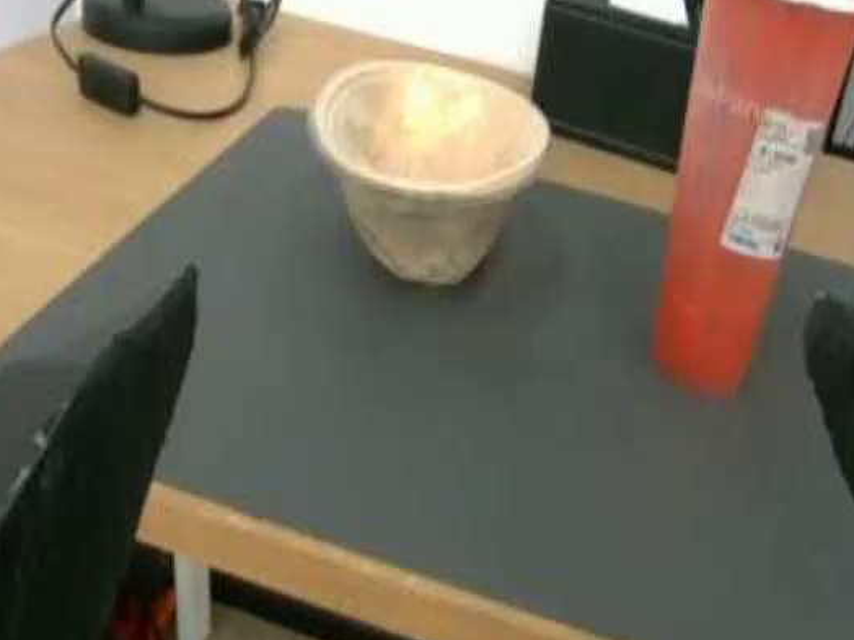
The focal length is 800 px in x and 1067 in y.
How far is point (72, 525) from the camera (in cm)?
9.3
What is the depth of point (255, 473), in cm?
34.4
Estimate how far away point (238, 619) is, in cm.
141.7
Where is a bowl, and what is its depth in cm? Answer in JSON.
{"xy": [431, 147], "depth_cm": 57.3}
